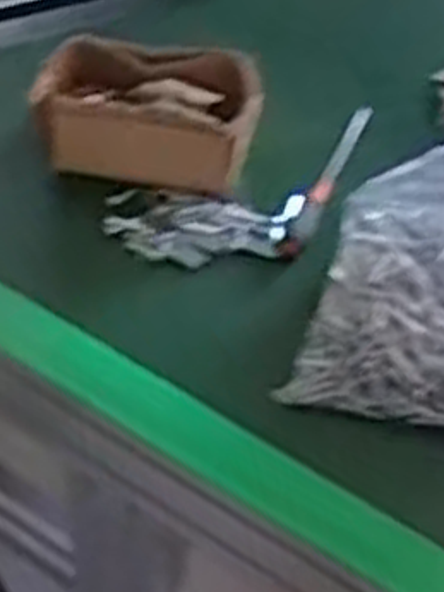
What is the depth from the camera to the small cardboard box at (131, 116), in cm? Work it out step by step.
Edges: (28, 101), (257, 126)
Actual size across the line of sight ~ 16.6 cm
Size in the image = sqrt((257 - 28)**2 + (126 - 101)**2) = 230 px
Focal length ~ 1220 px
Depth = focal length * actual size / size in the image = 1220 * 16.6 / 230 = 88.1 cm
